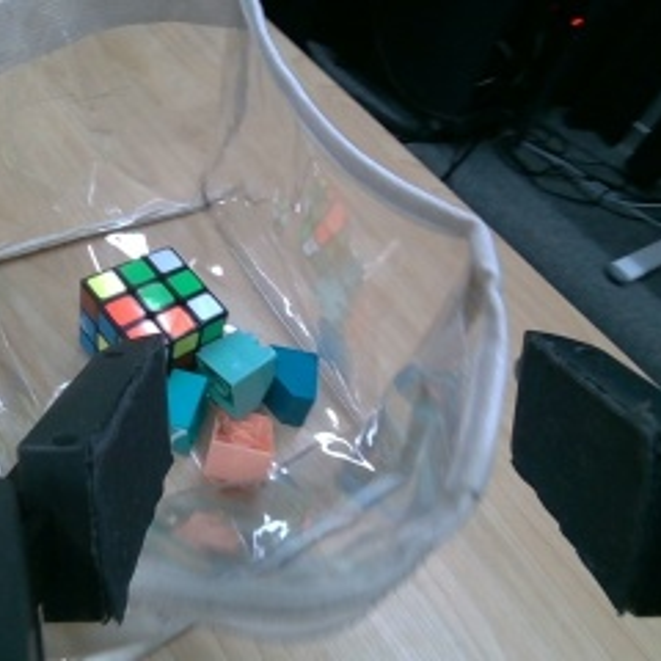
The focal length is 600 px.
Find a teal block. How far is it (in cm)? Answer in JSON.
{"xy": [238, 362], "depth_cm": 31.7}
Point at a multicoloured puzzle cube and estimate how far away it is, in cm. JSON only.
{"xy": [147, 296], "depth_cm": 30.6}
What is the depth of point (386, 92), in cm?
177.8
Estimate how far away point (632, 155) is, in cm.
191.7
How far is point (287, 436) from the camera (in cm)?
34.3
